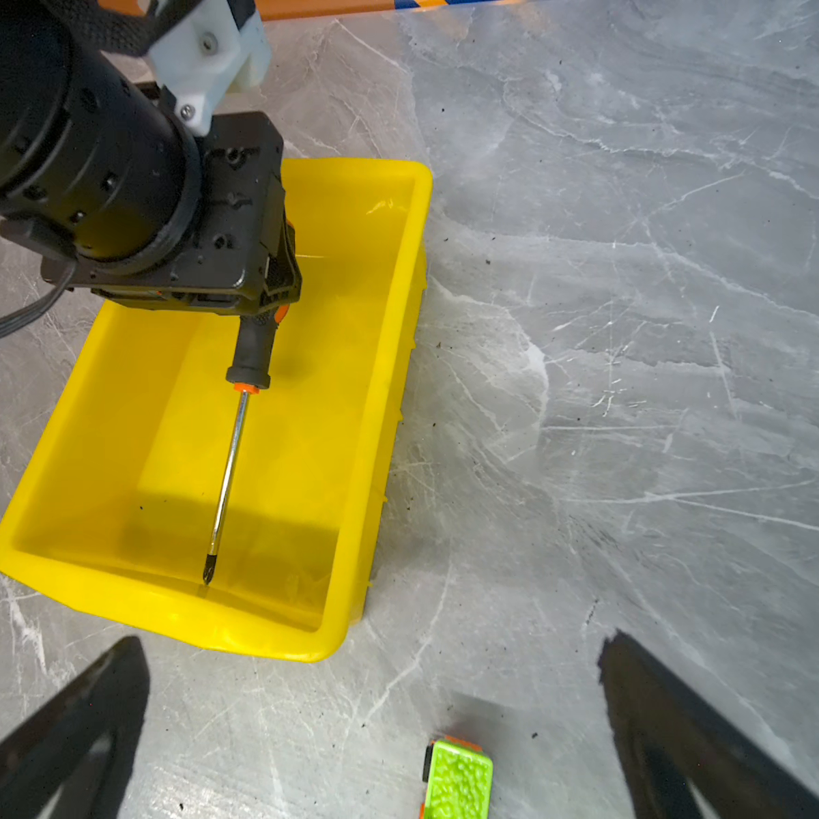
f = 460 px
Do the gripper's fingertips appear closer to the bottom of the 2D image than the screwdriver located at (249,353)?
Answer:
Yes.
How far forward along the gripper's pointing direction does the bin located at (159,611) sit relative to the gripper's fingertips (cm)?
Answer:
Depth-wise, along the approach, the bin located at (159,611) lies in front of the fingers by 7.9 centimetres.
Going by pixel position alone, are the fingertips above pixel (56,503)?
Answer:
No.
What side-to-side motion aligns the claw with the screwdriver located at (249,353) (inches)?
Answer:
The lateral move that lines the hand up with the screwdriver located at (249,353) is 2.7 inches left.
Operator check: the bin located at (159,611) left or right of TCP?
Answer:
With the gripper as reference, the bin located at (159,611) sits to the left.
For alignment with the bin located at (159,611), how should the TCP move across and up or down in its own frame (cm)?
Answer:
To center the bin located at (159,611) on the tool axis, the gripper moves 9.8 centimetres left and 7.8 centimetres down.
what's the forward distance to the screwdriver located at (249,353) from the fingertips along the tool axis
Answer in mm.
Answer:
Depth-wise, along the approach, the screwdriver located at (249,353) lies in front of the fingers by 156 millimetres.
